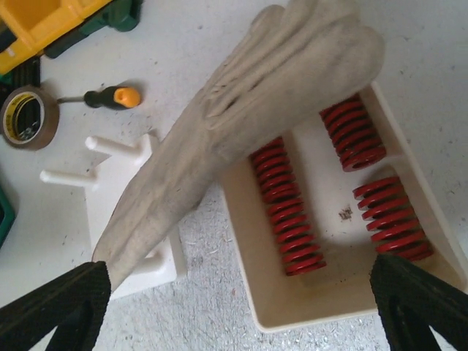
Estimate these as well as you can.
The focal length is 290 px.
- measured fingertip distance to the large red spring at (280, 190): 11.7 cm
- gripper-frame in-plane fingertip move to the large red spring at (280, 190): 3.2 cm to the right / 3.1 cm down
